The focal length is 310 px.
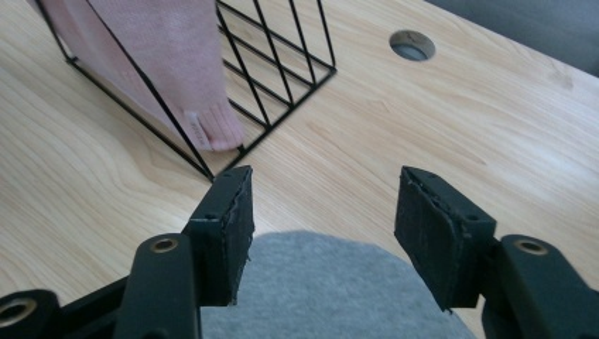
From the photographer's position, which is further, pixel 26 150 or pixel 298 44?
pixel 298 44

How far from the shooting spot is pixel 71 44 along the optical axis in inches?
9.34

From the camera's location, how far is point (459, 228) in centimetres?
7.1

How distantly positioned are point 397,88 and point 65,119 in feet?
0.95

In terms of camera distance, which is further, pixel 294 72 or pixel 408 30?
pixel 408 30

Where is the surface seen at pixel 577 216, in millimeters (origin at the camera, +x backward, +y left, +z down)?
(-237, -216, 37)

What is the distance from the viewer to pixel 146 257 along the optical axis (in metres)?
0.06

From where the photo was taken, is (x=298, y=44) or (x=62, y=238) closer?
(x=62, y=238)

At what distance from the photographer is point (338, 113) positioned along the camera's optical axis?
27.0 cm

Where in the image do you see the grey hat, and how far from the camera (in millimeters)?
(318, 290), 192 millimeters

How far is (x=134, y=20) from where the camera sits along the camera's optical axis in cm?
15.1

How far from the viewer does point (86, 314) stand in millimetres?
60

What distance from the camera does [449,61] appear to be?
0.32 metres

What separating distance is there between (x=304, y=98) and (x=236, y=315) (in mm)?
181

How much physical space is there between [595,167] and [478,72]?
0.13m

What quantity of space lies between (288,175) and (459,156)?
14.6 cm

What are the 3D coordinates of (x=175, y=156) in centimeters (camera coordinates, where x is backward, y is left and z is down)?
(-23.8, 9.6, -1.0)

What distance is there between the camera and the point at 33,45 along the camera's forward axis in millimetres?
285
